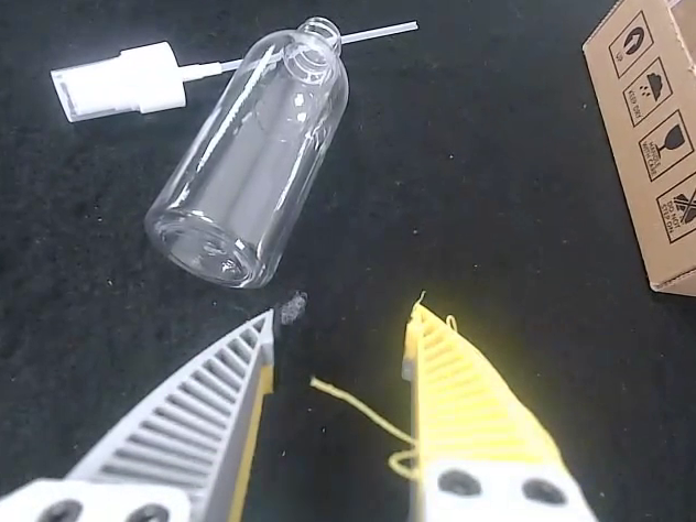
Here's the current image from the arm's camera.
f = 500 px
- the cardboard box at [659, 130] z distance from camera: 241 millimetres
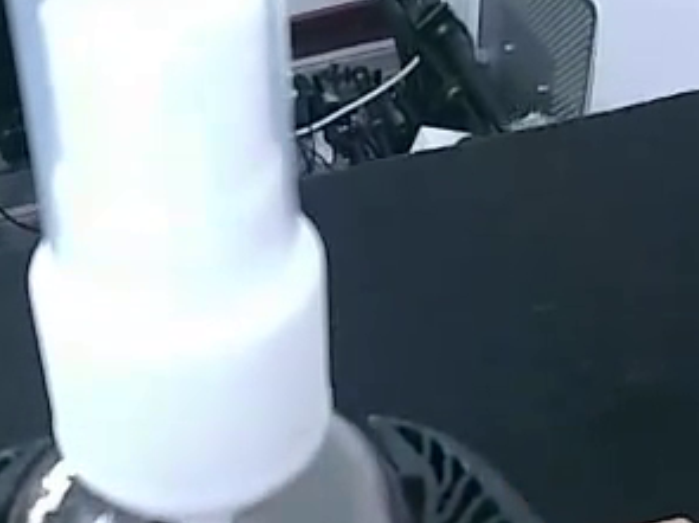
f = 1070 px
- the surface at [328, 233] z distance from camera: 277 millimetres
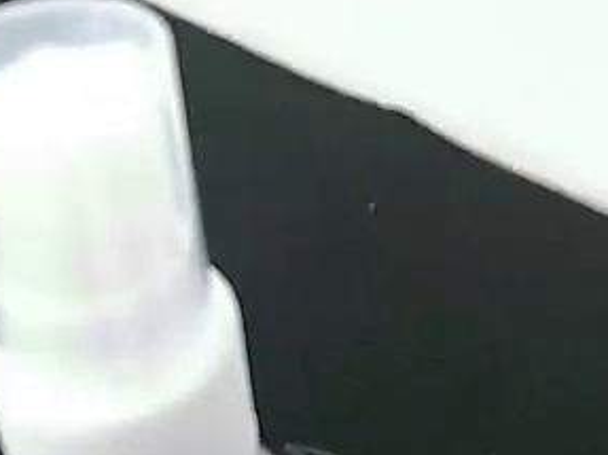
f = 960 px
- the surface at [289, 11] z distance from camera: 363 millimetres
